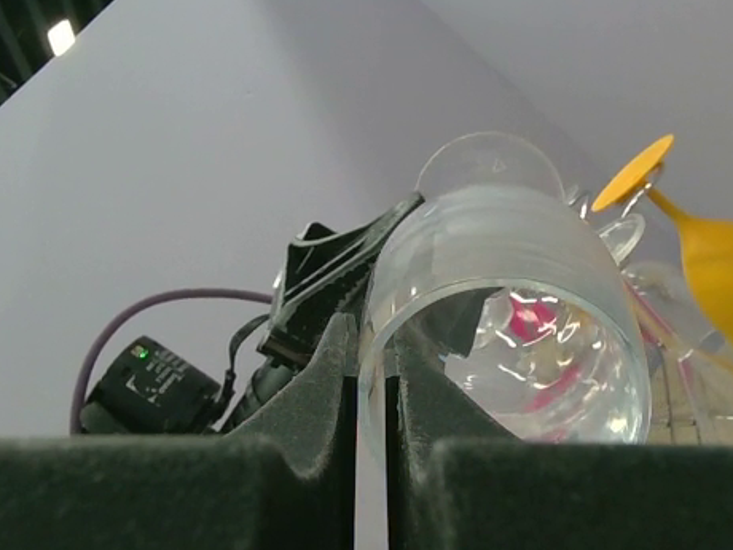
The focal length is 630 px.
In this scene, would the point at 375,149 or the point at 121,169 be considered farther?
the point at 375,149

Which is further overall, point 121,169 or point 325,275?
point 121,169

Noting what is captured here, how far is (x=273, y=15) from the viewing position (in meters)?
0.891

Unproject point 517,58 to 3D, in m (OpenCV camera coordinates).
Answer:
(0.220, -0.316, 0.901)

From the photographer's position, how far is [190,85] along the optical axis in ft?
2.810

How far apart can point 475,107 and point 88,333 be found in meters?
0.624

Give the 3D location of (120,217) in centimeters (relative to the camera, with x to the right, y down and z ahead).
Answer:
(-32.0, -7.5, 81.6)

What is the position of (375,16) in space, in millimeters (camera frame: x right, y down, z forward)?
(13, -384, 920)

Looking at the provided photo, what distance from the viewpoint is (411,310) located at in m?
0.130

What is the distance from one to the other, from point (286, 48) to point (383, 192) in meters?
0.248

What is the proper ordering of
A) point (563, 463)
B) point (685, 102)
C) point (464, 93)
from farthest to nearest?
point (464, 93) > point (685, 102) > point (563, 463)

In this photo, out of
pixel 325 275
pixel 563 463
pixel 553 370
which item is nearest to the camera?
pixel 563 463

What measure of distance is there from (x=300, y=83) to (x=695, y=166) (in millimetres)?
560

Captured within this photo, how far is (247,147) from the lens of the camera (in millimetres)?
859

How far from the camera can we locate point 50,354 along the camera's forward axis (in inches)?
30.67

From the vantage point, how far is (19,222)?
795mm

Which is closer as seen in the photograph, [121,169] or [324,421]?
[324,421]

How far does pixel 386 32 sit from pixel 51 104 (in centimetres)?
47.5

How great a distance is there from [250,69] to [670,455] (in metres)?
0.909

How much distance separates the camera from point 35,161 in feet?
2.654

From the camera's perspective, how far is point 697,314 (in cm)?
45.9

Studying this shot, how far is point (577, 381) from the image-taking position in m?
0.150

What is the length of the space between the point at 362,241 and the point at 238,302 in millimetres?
570
